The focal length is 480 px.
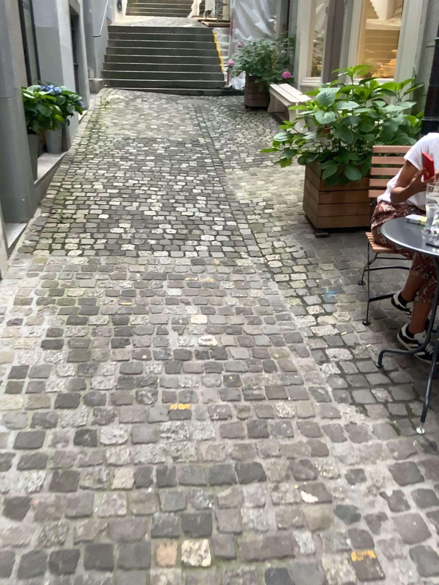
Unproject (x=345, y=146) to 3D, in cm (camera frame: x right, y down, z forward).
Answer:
(87, -96, 332)

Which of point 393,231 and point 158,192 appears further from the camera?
point 158,192

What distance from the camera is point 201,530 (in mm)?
1550

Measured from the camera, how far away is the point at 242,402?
83.0 inches

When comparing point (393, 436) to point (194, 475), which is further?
point (393, 436)

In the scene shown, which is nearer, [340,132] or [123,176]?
[340,132]

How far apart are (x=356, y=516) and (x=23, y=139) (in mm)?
3311

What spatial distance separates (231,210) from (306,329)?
73.5 inches

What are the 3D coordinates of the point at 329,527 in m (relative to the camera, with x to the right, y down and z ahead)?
(0.37, 0.80, 1.60)

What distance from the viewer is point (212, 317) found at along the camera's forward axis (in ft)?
8.86

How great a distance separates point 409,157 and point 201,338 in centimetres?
135

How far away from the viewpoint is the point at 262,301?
2.89 m

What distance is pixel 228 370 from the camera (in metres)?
2.30

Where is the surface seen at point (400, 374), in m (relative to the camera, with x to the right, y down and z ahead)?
(0.87, 0.42, 2.32)

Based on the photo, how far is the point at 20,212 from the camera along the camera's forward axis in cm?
367

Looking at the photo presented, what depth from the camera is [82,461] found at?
1.75 m

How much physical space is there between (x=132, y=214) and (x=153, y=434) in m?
2.51

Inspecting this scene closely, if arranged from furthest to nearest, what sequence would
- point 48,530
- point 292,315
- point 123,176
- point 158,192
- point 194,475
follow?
point 123,176 → point 158,192 → point 292,315 → point 194,475 → point 48,530

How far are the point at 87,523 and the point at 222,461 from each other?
0.52 meters

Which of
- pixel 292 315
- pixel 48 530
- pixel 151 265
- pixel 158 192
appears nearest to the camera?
pixel 48 530

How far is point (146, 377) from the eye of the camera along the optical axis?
2.21 meters

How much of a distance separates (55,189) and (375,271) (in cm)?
302

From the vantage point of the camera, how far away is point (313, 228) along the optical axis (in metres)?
3.73
